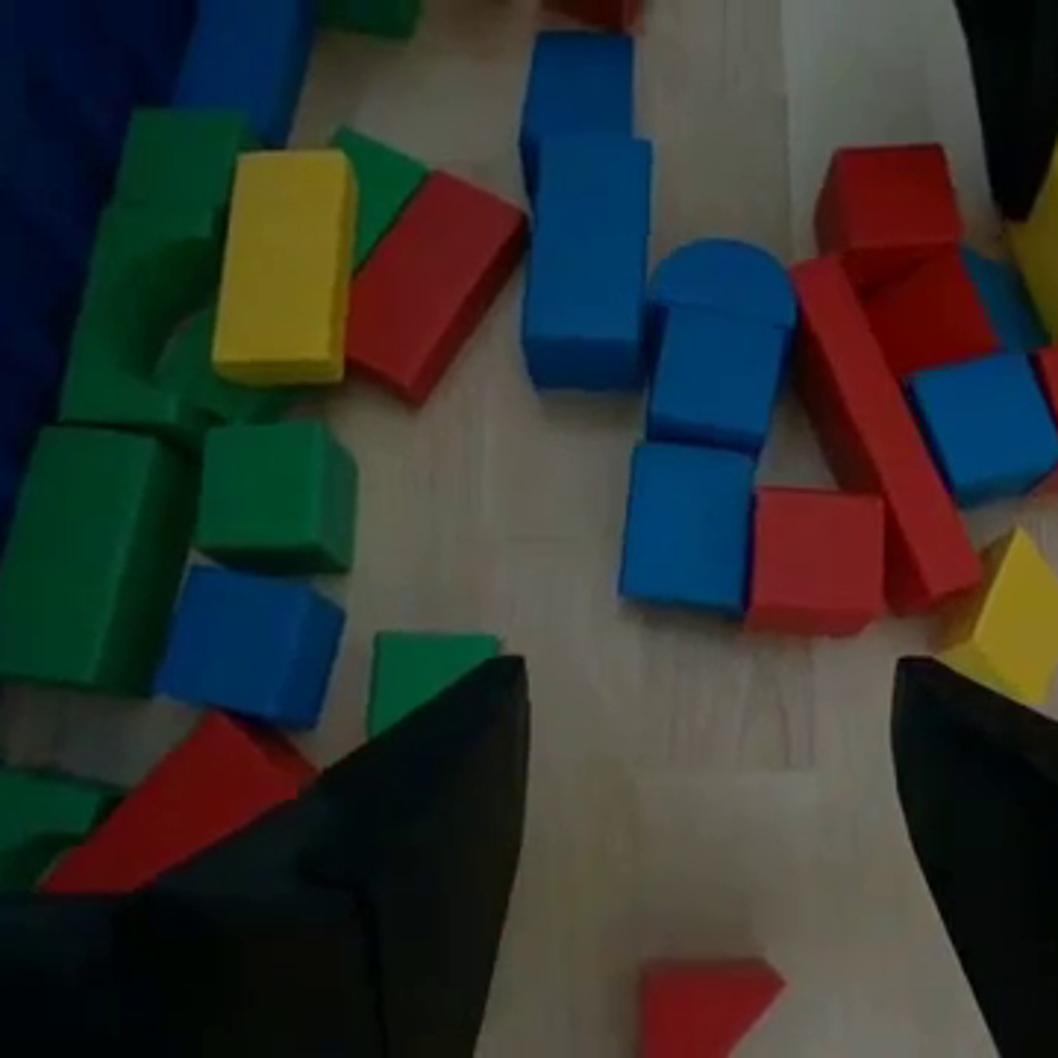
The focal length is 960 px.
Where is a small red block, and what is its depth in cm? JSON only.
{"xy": [706, 1006], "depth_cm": 19.1}
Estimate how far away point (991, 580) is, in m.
0.220
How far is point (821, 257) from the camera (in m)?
0.268
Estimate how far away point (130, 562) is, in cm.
21.9
